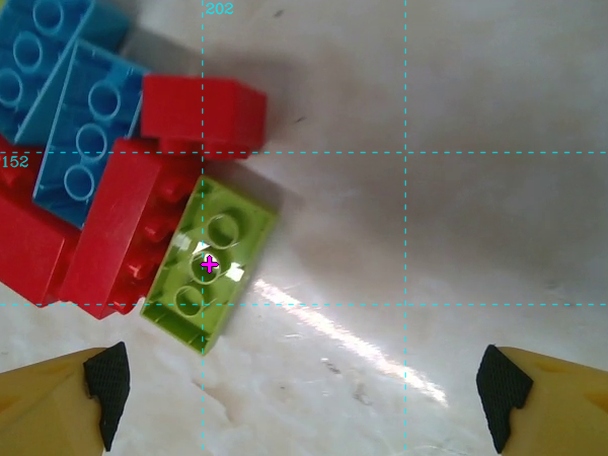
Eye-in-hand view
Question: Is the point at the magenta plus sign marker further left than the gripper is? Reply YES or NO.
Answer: YES.

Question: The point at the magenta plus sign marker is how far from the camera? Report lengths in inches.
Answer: Around 6.0 in.

